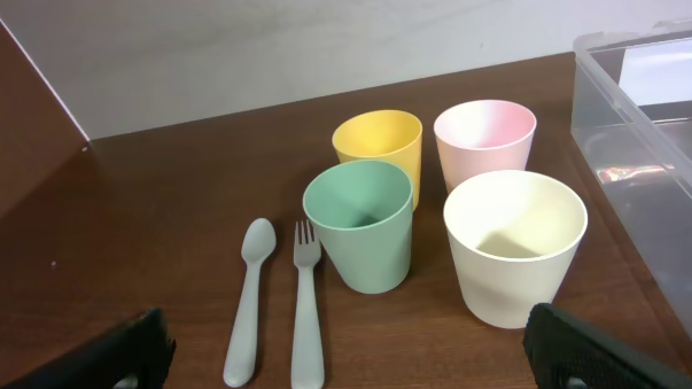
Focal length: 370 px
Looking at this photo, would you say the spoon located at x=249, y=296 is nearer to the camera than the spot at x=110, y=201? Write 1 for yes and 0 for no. 1
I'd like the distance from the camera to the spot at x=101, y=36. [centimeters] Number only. 58.8
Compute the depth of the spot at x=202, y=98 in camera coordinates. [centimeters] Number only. 63.8
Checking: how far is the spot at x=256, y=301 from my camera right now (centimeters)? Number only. 30.8
